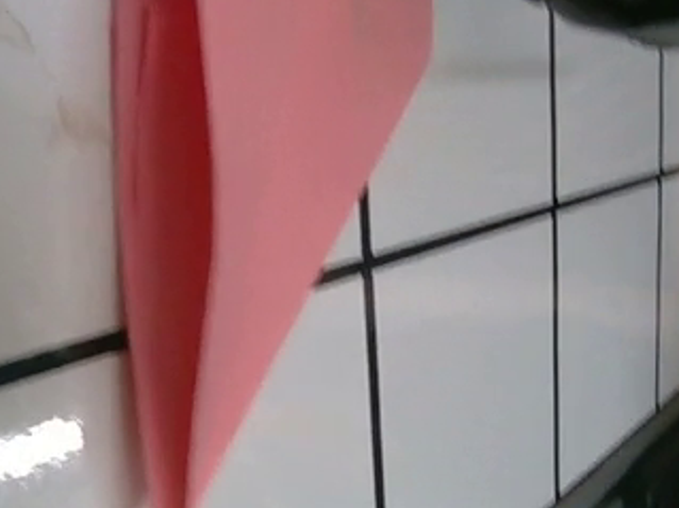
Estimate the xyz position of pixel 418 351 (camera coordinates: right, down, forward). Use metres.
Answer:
(0.019, 0.025, 0.212)

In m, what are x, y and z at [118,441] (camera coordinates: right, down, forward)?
(-0.037, 0.032, 0.139)

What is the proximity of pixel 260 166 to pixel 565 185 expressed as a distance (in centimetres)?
14.2

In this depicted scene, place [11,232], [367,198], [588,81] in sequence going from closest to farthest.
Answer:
[11,232] < [367,198] < [588,81]

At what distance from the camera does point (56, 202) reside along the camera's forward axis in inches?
5.02

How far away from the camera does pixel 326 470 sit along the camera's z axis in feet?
0.608

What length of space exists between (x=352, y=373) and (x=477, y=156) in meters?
0.075

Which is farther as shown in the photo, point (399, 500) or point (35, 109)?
point (399, 500)

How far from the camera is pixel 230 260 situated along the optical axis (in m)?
0.157

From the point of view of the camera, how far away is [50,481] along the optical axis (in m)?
0.128

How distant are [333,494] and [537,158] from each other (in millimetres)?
125

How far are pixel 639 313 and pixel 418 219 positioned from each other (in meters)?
0.167

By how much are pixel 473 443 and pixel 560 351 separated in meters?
0.060

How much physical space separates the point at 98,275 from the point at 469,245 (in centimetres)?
12.0

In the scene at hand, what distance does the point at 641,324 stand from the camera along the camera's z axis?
343mm

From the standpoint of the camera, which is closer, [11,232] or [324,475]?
[11,232]

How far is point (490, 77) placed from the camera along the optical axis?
0.765 feet

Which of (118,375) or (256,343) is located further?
(256,343)

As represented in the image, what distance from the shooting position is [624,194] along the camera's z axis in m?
0.319

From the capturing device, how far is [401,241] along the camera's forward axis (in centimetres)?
20.4

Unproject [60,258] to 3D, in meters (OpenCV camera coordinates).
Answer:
(-0.044, 0.001, 0.129)

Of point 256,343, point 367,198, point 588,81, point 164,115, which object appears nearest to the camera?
point 164,115

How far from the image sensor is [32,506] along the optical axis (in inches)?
4.96
